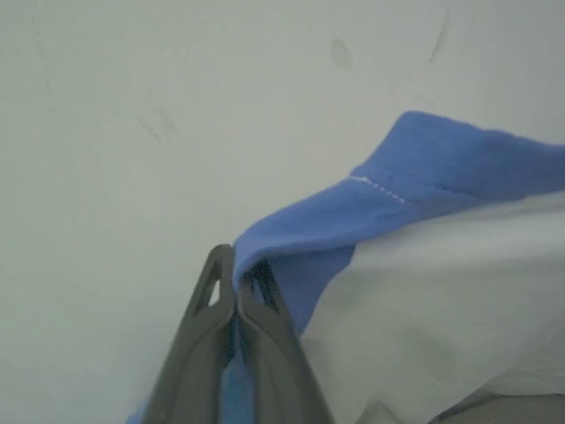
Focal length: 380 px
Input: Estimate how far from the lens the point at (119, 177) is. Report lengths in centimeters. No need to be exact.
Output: 19 cm
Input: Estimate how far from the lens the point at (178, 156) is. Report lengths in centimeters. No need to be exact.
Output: 20 cm
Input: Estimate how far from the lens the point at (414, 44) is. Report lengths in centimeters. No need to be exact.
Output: 20 cm
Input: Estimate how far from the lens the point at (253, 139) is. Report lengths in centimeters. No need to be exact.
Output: 20 cm
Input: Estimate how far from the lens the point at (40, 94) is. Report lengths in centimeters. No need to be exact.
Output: 16 cm
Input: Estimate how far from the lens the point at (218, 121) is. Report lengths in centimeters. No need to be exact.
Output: 19 cm
